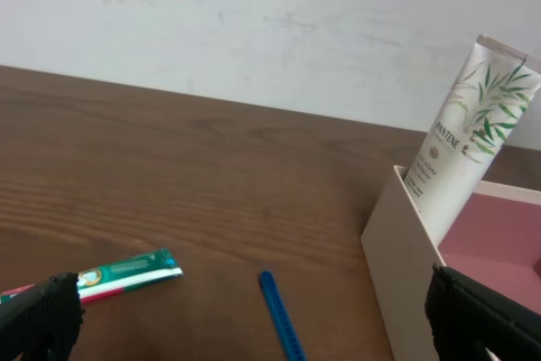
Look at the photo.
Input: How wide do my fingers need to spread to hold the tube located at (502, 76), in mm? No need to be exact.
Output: The tube located at (502, 76) is approximately 47 mm in width.
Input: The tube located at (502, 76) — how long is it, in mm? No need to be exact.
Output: Along its longest axis, the tube located at (502, 76) measures 126 mm.
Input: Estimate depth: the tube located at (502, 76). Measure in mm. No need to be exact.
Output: The tube located at (502, 76) lies at roughly 234 mm from the camera.
